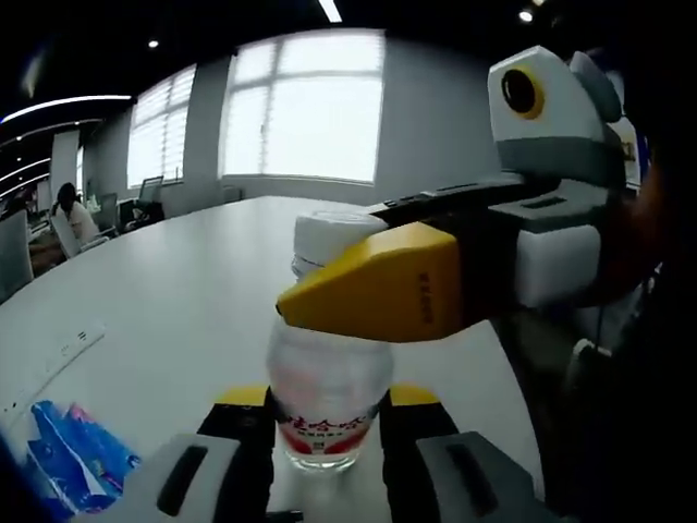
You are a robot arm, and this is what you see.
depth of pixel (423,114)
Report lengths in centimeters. approximately 154.7 centimeters
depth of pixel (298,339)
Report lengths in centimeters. approximately 7.6 centimeters
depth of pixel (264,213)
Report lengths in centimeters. approximately 104.0 centimeters
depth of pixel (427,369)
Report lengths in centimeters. approximately 25.9 centimeters
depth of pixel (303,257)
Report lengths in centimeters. approximately 7.7 centimeters
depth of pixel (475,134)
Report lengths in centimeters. approximately 145.4 centimeters
